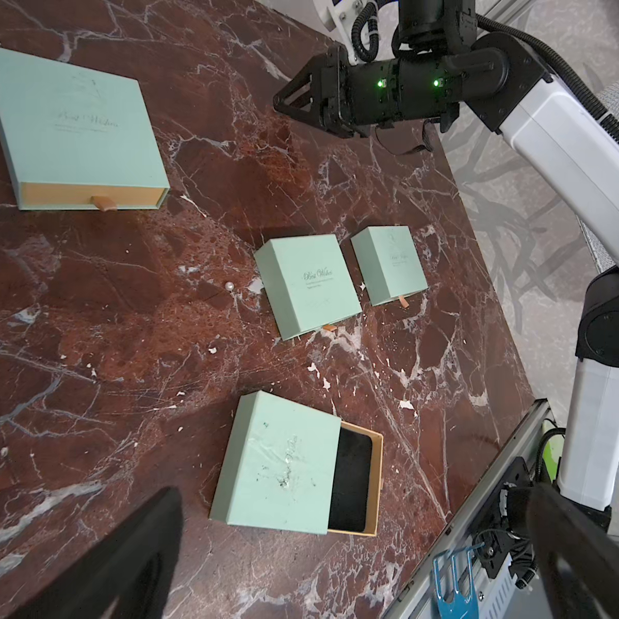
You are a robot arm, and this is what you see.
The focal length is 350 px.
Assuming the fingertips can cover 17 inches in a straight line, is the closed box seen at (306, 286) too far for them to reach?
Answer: no
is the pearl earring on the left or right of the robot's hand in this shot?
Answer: left
